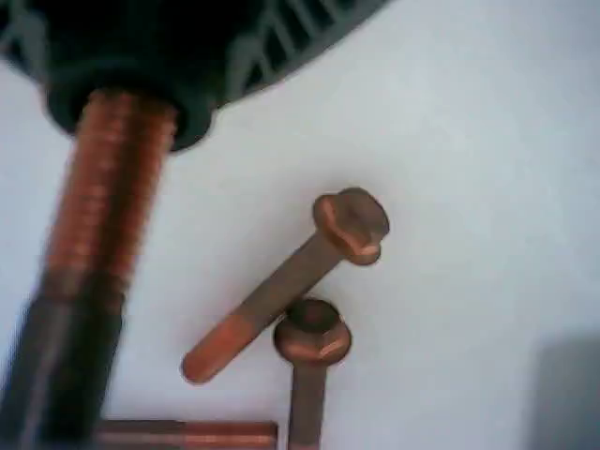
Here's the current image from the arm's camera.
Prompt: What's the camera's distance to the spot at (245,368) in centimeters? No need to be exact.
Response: Roughly 19 centimetres

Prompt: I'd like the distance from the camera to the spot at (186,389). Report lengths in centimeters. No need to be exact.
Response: Roughly 19 centimetres

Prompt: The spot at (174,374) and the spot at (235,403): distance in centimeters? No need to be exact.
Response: Roughly 3 centimetres

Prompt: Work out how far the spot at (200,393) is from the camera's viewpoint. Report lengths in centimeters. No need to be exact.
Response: Roughly 19 centimetres

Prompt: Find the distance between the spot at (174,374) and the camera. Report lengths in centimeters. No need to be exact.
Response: Roughly 19 centimetres

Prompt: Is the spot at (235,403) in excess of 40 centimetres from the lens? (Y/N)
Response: N

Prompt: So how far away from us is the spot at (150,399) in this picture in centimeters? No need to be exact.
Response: Roughly 18 centimetres

